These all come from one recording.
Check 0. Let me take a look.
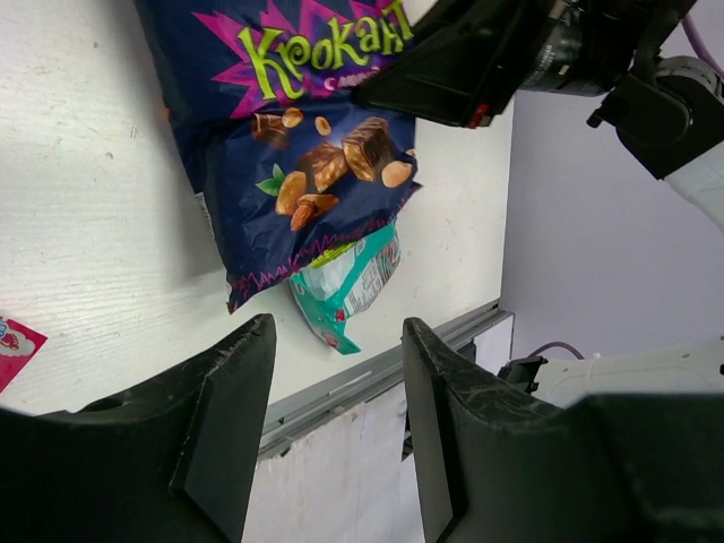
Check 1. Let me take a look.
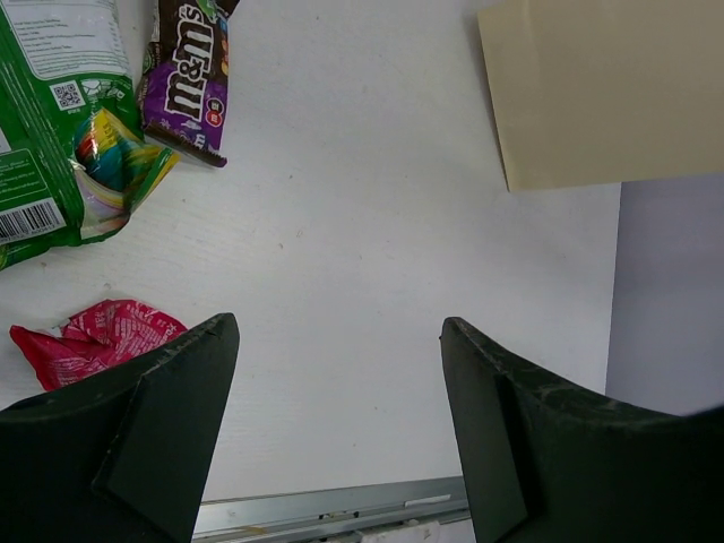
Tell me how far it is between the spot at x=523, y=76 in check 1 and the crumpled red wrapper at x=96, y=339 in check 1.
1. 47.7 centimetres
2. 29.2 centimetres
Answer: 1
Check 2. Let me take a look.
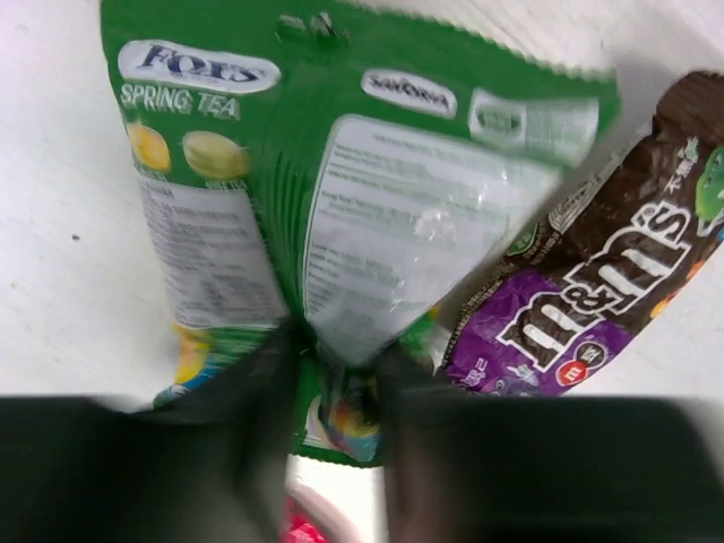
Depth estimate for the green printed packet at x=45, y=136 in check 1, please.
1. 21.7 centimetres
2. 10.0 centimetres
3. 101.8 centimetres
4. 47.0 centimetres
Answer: 1
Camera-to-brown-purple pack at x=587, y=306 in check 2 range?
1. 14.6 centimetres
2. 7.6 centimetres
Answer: 1
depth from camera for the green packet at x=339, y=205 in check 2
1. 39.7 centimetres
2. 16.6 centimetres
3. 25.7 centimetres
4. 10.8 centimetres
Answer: 4
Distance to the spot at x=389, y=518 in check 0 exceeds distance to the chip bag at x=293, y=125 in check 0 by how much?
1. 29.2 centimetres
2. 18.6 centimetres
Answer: 1
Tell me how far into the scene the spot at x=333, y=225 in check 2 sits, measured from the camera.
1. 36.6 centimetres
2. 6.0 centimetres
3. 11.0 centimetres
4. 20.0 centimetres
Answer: 3
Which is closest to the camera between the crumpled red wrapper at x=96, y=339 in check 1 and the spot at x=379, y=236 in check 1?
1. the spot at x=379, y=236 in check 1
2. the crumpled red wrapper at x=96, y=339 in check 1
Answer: 2
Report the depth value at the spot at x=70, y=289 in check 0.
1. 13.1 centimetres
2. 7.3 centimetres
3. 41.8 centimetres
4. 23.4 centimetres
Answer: 4
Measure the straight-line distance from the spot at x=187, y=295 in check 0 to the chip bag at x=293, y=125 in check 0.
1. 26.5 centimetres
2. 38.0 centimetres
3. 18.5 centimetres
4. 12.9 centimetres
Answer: 4
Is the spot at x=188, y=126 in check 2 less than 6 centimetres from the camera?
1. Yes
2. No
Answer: 2
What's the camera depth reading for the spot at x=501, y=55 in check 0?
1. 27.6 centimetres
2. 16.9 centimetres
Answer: 1
